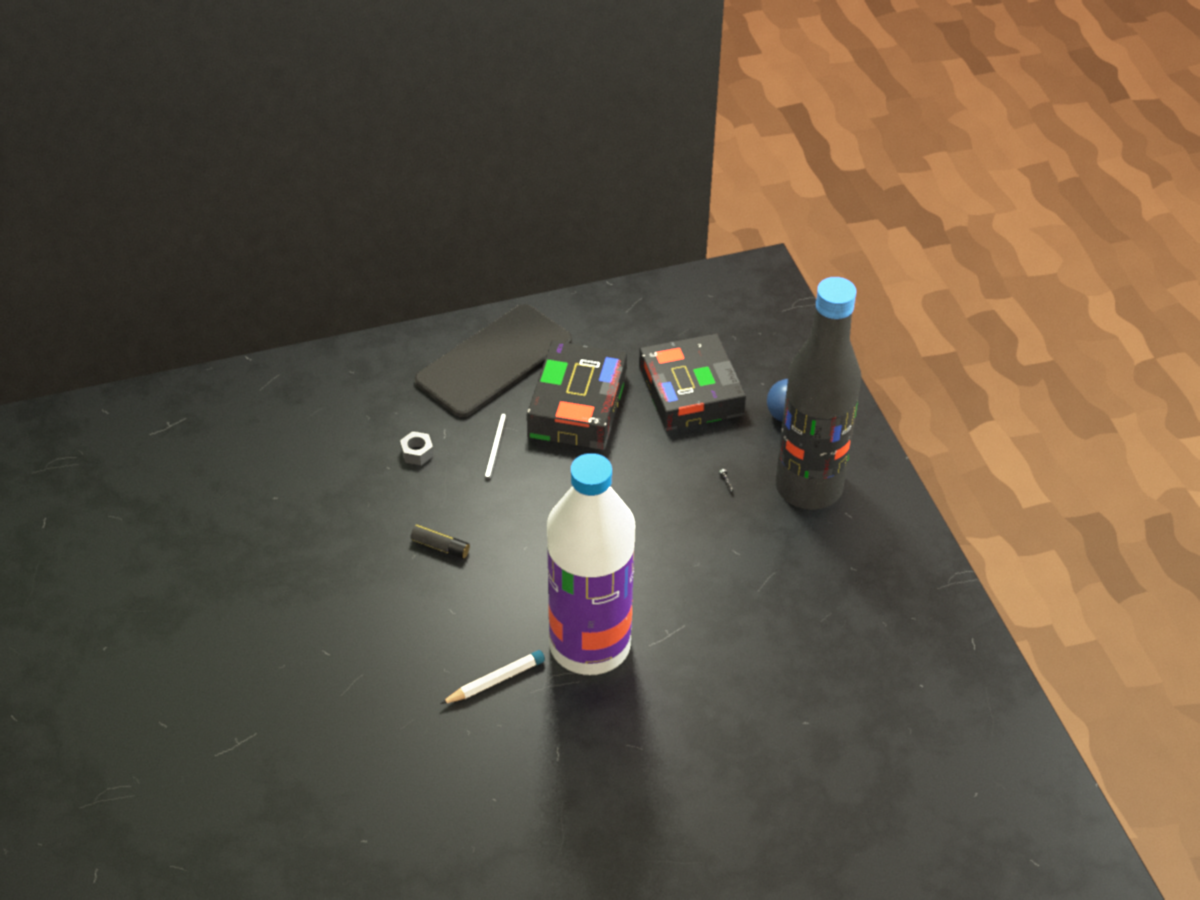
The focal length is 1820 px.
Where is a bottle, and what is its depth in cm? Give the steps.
Location: (590, 571)
Edge pixels: (548, 564), (633, 564)
Size in the image = 633 - 548 = 85 px
Physical size ≈ 6.5 cm
Depth = focal length · physical size / size in the image = 1820 · 6.5 / 85 = 139.2 cm
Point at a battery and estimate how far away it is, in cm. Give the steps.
Location: (440, 541)
Edge pixels: (412, 531), (468, 551)
Size in the image = √((468 - 412)² + (551 - 531)²) = 59 px
Physical size ≈ 5.2 cm
Depth = focal length · physical size / size in the image = 1820 · 5.2 / 59 = 160.4 cm
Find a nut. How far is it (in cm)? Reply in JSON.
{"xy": [416, 454], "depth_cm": 160.5}
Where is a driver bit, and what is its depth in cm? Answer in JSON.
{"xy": [495, 446], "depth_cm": 162.4}
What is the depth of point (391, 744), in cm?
141.7
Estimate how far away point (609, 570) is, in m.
1.370
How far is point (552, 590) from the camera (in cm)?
141.1
